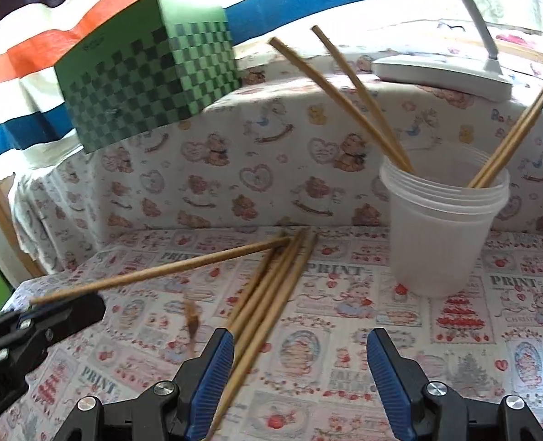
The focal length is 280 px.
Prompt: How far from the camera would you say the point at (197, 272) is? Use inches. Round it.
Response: 11 inches.

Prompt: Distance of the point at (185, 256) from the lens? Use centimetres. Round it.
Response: 31 centimetres.

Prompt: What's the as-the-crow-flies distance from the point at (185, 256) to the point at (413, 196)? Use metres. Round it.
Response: 0.25 metres.

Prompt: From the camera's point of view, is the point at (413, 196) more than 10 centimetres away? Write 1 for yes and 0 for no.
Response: 1

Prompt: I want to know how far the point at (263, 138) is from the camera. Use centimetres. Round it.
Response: 26 centimetres.

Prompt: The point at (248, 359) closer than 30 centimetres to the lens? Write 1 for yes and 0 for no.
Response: 1

